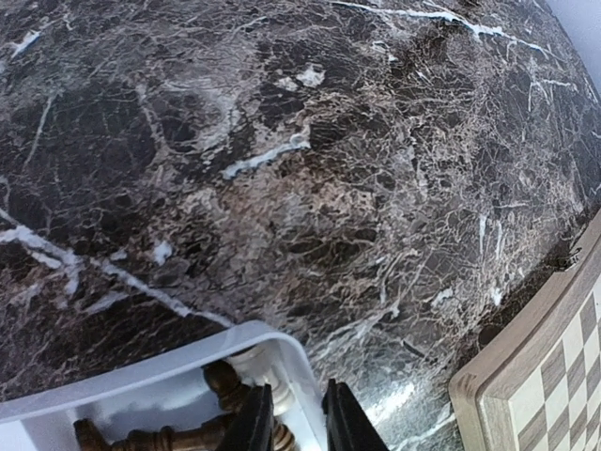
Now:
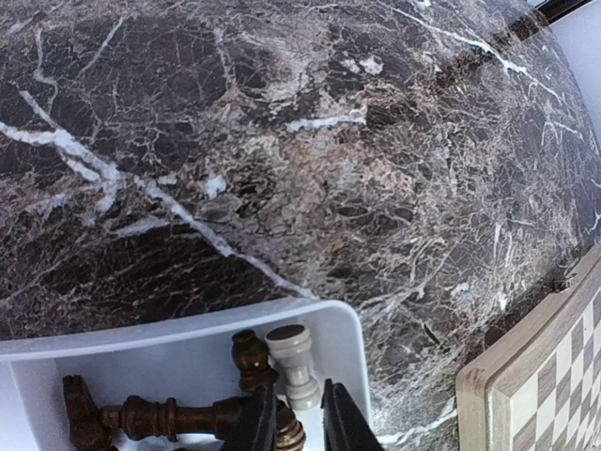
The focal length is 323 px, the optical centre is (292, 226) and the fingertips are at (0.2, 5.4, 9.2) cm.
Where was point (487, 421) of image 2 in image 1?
[483, 427]
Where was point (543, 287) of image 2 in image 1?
[546, 268]
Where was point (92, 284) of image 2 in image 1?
[77, 357]
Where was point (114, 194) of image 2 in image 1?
[76, 277]
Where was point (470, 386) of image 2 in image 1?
[462, 394]
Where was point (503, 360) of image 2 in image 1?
[496, 364]
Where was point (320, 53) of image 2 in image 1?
[250, 79]
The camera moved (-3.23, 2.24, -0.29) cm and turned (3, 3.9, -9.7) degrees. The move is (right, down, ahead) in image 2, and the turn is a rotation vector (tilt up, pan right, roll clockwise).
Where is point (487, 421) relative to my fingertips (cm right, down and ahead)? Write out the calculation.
Match in image 1: (483, 427)
Lens distortion: too large to triangulate
Estimated depth ≈ 12.9 cm
Right of the camera ≈ 10.5 cm
Down from the camera ≈ 10.4 cm
From the fingertips = (right, down, depth) − fingertips = (10.5, 10.4, 12.9) − (0.2, 5.4, 9.2) = (10.3, 5.0, 3.7) cm
Between the fingers? no
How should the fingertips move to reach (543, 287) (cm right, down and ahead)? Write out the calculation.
Match in image 1: (546, 268)
Lens distortion: too large to triangulate
Estimated depth ≈ 19.5 cm
Right of the camera ≈ 19.5 cm
Down from the camera ≈ 4.8 cm
From the fingertips = (right, down, depth) − fingertips = (19.5, 4.8, 19.5) − (0.2, 5.4, 9.2) = (19.3, -0.6, 10.3) cm
Between the fingers? no
